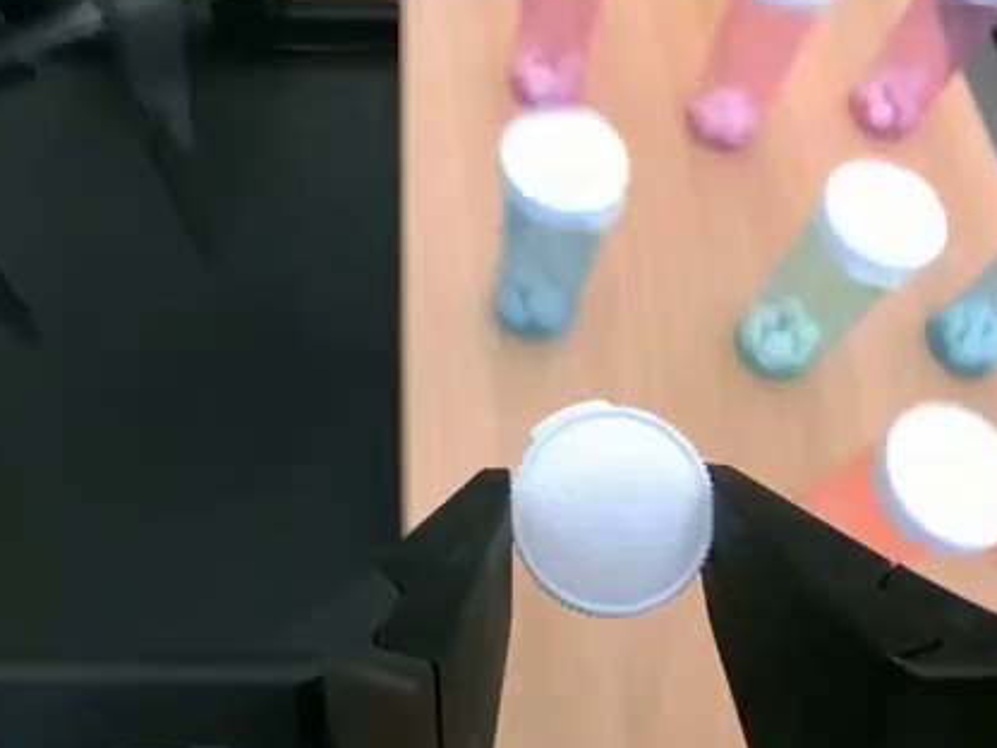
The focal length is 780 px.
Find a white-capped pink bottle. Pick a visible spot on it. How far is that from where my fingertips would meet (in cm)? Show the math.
Where the fingertips would meet: at (600, 495), depth: about 10.9 cm
White-capped pink bottle: at (609, 511), depth: about 10.3 cm
Ahead = object depth - fingertip depth = 10.3 - 10.9 = -0.6 cm
Right of the fingertips: about 0.1 cm
Down from the fingertips: about 0.1 cm
Distance = sqrt(ahead^2 + right^2 + down^2) = sqrt((-0.6)^2 + 0.1^2 + 0.1^2) = 0.6 cm
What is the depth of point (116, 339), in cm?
36.0
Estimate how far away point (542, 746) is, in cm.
17.3
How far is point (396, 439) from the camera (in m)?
0.354
